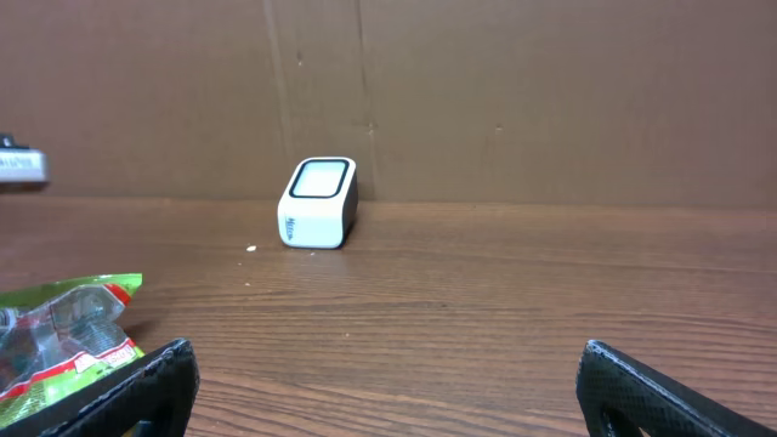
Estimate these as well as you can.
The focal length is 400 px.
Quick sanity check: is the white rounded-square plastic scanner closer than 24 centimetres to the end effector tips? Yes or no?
no
